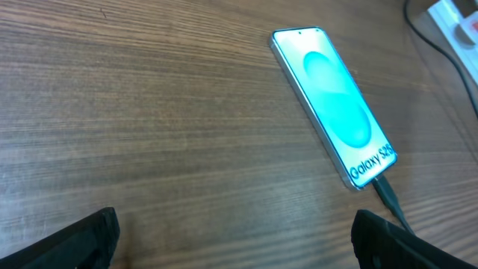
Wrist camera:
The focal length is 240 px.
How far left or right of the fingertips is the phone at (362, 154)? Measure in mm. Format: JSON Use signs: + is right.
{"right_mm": 100}
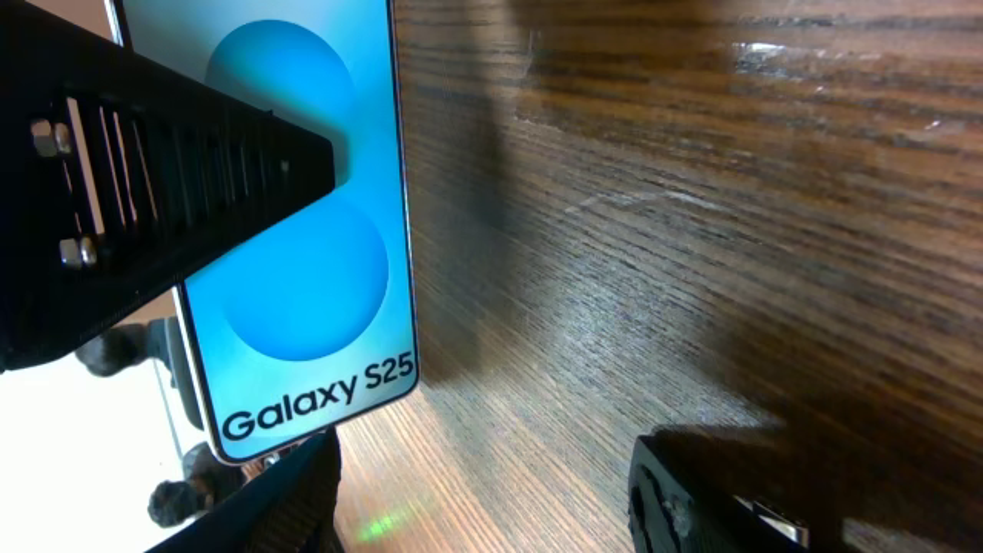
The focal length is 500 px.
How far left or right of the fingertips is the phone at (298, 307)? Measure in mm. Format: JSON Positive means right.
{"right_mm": -53}
